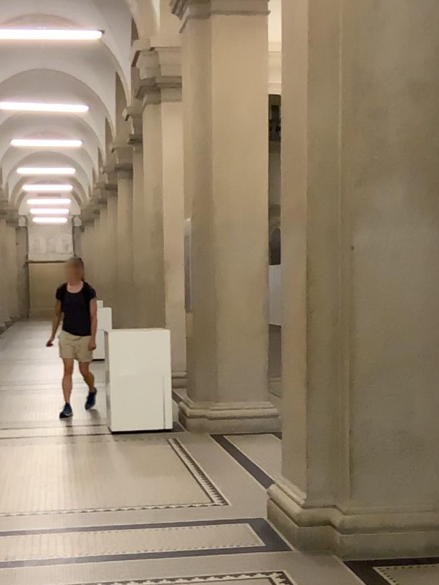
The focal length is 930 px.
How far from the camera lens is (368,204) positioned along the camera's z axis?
4.90 meters

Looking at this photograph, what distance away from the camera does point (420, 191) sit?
494 cm

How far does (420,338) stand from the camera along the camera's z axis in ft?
16.2

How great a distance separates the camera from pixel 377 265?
488cm

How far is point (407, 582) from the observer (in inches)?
172

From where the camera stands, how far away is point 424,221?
194 inches

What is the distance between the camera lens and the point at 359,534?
478cm

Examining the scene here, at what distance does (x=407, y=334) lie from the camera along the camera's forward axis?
4.91 m

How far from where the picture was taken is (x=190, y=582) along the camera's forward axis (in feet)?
14.3
